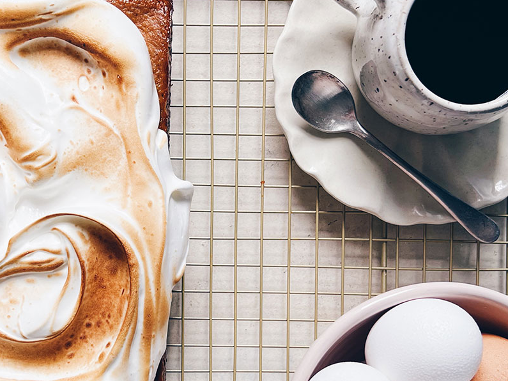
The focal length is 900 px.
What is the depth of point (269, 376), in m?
0.46
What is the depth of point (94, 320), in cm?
39.8
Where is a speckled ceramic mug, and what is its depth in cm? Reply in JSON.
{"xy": [391, 32], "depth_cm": 37.5}
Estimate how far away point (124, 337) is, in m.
0.39
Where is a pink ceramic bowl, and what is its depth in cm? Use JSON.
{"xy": [489, 319], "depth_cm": 39.1}
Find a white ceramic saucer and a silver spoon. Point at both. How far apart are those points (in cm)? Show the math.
White ceramic saucer: at (437, 157), depth: about 42.8 cm
Silver spoon: at (342, 119), depth: about 42.1 cm
Difference across the image: about 5.0 cm
Depth difference = 42.8 - 42.1 = 0.7 cm
Straight-line distance = sqrt(difference across the image^2 + depth difference^2) = sqrt(5.0^2 + 0.7^2) = 5.0 cm
